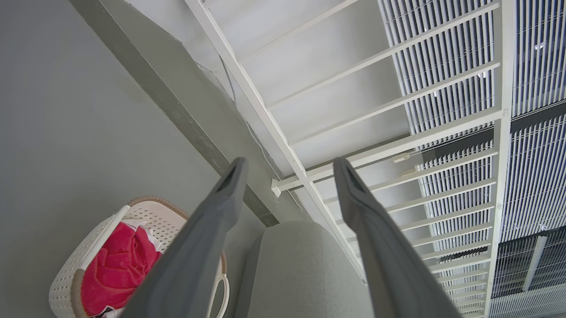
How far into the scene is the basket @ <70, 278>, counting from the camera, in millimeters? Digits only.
276
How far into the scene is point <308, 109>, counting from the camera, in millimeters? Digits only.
1080
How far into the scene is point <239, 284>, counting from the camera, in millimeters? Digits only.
719
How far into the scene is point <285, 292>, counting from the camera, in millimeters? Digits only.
572
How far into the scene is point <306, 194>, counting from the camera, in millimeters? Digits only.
1355
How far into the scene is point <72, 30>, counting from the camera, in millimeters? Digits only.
512
